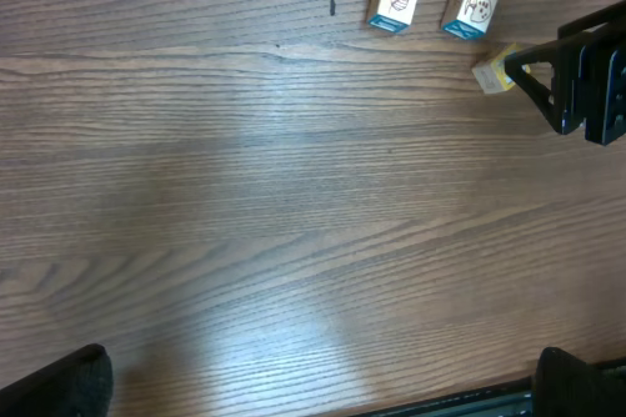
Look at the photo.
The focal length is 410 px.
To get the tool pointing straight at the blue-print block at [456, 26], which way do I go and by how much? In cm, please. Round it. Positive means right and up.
+12, +7

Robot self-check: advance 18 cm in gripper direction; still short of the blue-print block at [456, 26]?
yep

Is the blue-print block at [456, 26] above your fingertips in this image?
yep

